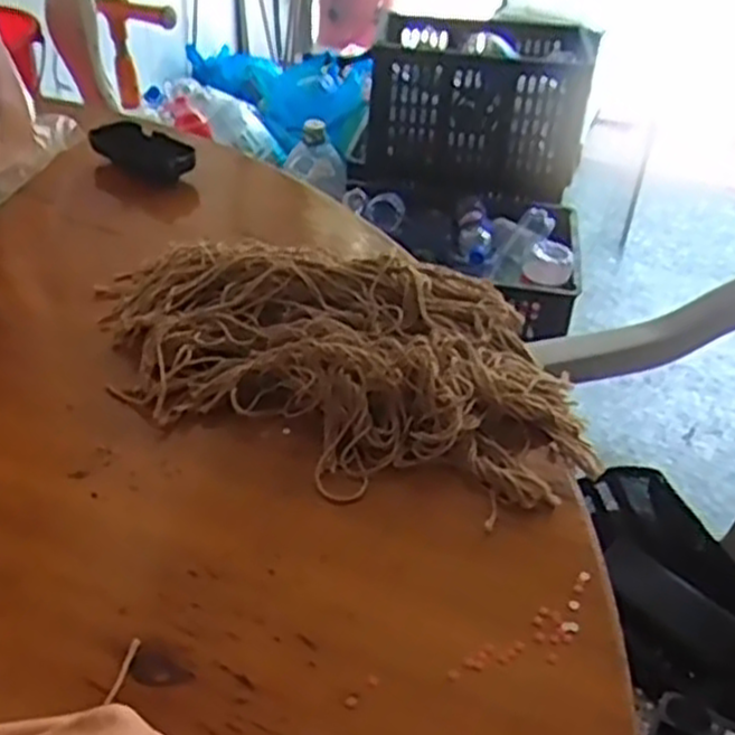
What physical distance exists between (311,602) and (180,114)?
1.847 meters

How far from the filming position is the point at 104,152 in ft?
2.771

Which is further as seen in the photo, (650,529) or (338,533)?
(650,529)

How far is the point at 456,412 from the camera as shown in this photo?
1.759 ft

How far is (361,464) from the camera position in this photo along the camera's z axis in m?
0.534

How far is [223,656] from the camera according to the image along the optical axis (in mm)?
427

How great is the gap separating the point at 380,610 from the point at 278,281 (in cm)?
25.8

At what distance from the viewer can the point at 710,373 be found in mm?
1899

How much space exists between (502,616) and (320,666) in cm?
9.8

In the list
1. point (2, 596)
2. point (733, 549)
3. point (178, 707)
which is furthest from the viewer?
point (733, 549)

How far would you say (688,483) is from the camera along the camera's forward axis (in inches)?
64.00

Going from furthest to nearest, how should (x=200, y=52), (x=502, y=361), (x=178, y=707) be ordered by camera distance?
(x=200, y=52) > (x=502, y=361) > (x=178, y=707)

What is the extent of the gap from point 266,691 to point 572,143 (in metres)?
1.695

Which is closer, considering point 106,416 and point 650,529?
point 106,416

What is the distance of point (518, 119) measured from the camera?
68.93 inches

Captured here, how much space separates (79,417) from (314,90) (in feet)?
5.984

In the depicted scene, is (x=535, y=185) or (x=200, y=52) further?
(x=200, y=52)

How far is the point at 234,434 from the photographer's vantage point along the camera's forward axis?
55.1 cm

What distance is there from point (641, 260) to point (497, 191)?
1.947 ft

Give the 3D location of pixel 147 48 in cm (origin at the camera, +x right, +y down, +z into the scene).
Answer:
(-57.1, -82.6, 231.5)

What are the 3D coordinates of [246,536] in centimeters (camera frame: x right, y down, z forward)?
(-6.6, 9.3, 48.7)

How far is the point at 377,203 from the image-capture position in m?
1.707

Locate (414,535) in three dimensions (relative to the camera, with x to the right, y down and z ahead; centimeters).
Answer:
(2.6, 9.3, 49.2)
